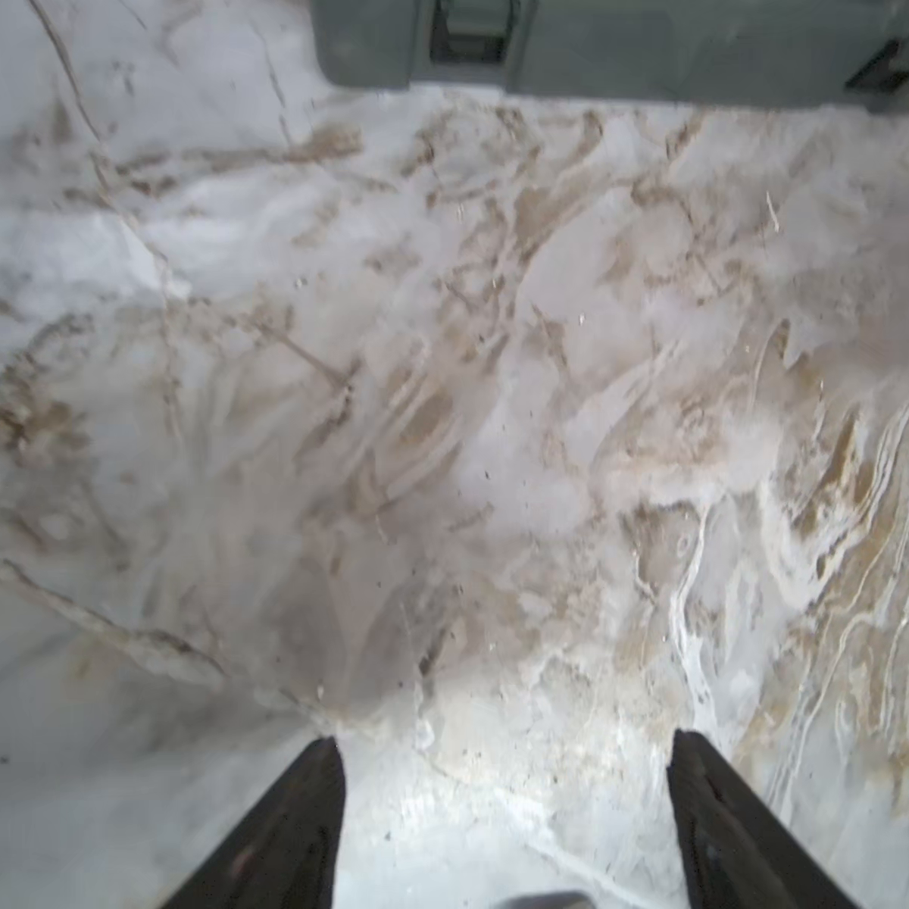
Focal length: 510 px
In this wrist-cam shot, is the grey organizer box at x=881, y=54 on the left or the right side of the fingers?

right

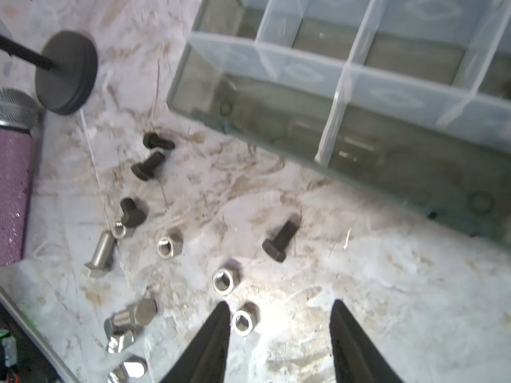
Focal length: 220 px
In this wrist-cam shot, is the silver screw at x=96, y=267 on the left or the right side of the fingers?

left

